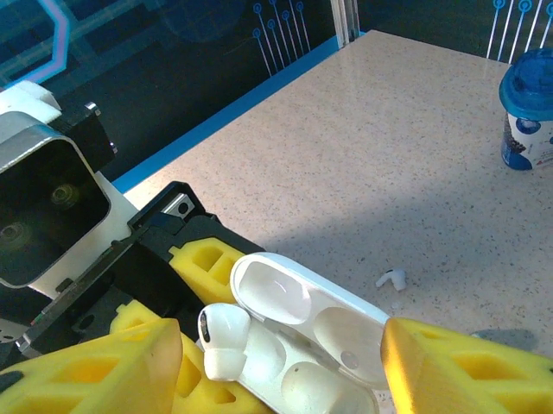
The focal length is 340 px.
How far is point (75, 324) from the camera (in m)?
0.124
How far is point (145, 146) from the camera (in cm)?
66.8
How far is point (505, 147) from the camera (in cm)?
39.9
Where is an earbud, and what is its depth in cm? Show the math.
Position in the image: (223, 323)
Opposite edges: (224, 304), (224, 380)
Size in pixels = 380 − 304 = 76 px
Actual size ≈ 2.2 cm
Depth = focal length × actual size ÷ size in pixels = 340 × 2.2 ÷ 76 = 9.8 cm
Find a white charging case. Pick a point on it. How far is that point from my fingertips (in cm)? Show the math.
Where the fingertips would meet: at (282, 335), depth ≈ 9.3 cm
White charging case: at (314, 362), depth ≈ 10.2 cm
Ahead = object depth − fingertip depth = 10.2 − 9.3 = 0.9 cm
Right of the fingertips ≈ 1.0 cm
Down from the fingertips ≈ 1.1 cm
Straight-line distance = √(ahead² + right² + down²) = √(0.9² + 1.0² + 1.1²) = 1.7 cm
